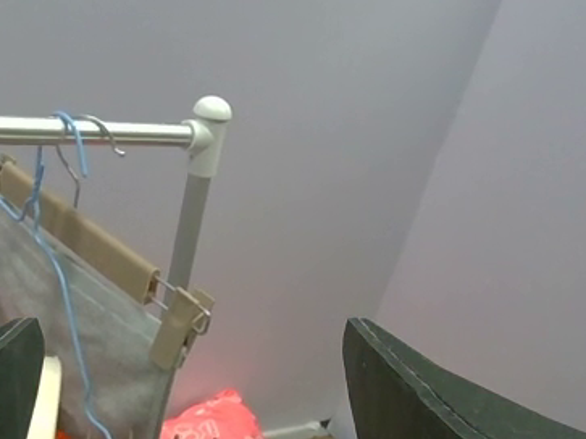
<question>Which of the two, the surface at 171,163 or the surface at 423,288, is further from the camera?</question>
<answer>The surface at 423,288 is further.</answer>
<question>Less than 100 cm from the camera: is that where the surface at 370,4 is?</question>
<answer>Yes</answer>
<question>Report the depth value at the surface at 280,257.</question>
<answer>The camera is 92 cm from the surface at 280,257.</answer>
